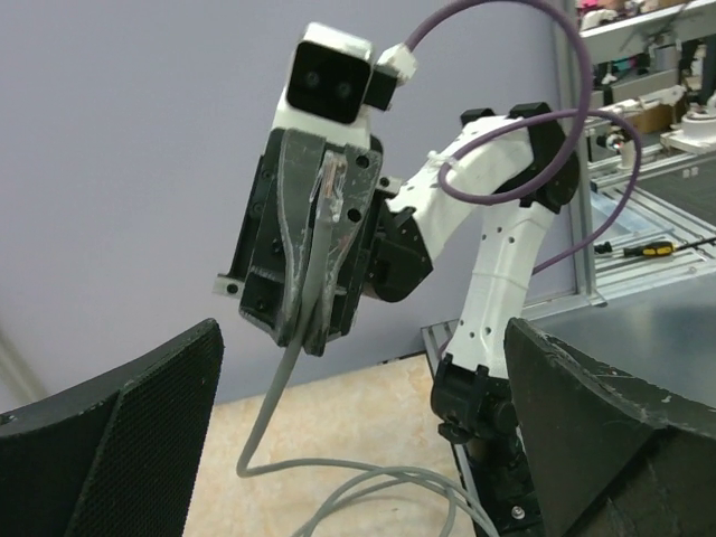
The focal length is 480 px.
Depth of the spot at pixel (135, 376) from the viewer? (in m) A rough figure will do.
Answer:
0.10
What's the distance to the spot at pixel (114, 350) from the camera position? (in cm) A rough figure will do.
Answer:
87
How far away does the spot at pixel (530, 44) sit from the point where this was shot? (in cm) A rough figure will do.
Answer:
68
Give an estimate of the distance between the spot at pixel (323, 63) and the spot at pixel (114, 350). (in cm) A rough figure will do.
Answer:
79
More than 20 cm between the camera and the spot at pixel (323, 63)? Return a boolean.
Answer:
true
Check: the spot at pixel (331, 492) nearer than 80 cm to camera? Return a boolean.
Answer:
true
